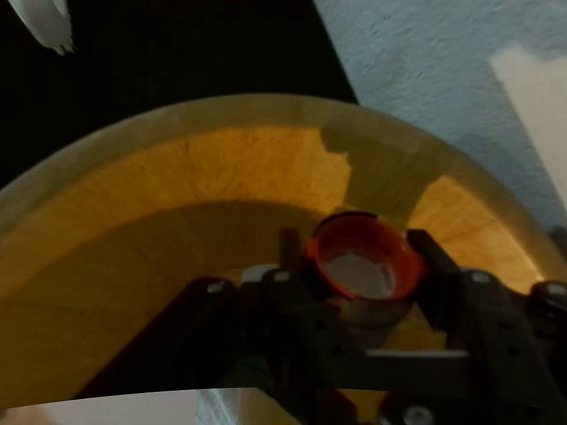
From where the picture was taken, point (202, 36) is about 32 cm away.
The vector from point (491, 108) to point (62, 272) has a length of 23 cm.
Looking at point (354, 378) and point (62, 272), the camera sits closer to point (354, 378).
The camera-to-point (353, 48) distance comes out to 33 cm.
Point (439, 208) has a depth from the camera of 21 cm.
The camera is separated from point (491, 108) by 24 cm.
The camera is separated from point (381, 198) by 22 cm.
